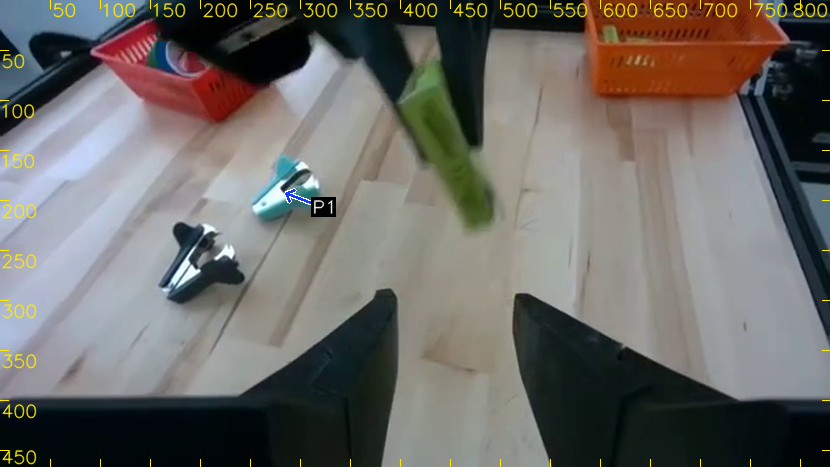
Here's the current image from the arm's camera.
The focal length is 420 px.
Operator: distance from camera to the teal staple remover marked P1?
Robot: 0.327 m
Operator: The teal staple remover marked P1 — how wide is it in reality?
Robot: 0.043 m
